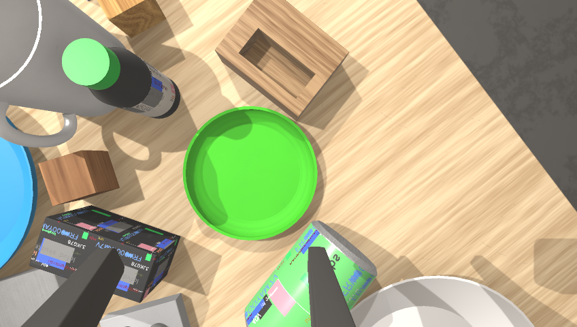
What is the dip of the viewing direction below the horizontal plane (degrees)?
88
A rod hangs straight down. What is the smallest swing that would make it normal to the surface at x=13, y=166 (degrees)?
0
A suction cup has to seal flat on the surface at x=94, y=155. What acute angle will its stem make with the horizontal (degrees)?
0
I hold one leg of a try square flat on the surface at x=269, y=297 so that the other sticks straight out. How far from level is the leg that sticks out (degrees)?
33
